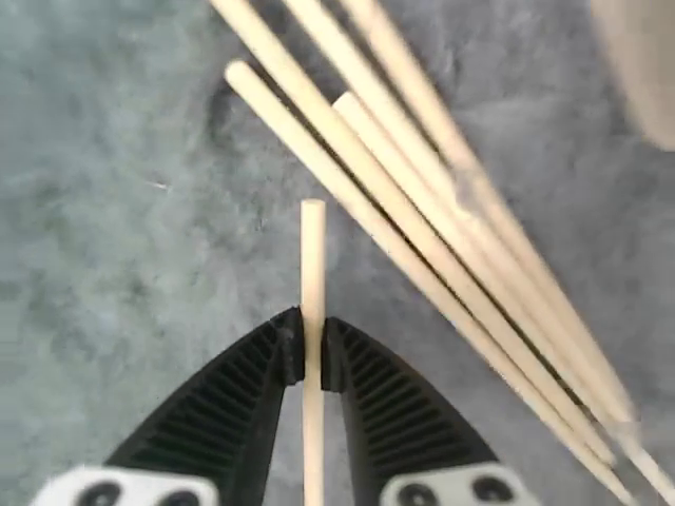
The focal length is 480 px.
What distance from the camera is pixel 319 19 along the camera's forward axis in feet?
0.38

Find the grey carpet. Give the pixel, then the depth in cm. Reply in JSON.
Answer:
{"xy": [107, 158], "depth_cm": 12.7}

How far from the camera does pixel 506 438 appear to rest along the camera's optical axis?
0.17 metres

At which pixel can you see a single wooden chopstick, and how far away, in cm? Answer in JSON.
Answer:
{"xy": [313, 248], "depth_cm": 13.3}

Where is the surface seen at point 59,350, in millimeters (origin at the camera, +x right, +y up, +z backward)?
(-84, -31, -147)

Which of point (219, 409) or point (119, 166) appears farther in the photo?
point (119, 166)

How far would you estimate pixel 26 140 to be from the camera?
124 millimetres

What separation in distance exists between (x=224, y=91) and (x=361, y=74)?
0.04 meters

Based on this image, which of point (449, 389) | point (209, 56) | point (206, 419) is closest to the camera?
point (206, 419)

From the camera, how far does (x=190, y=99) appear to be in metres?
0.12

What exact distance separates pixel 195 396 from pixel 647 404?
0.16m

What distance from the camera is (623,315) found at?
0.15 meters

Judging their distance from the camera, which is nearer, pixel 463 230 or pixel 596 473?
pixel 463 230

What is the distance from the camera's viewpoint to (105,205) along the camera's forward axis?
132 mm

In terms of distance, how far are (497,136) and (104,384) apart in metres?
0.14

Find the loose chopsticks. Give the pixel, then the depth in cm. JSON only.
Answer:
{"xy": [422, 248], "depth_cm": 13.7}

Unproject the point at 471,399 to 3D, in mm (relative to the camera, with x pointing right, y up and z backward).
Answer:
(47, -50, -163)

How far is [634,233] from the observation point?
14.3cm

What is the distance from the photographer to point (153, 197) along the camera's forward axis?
13.2 cm
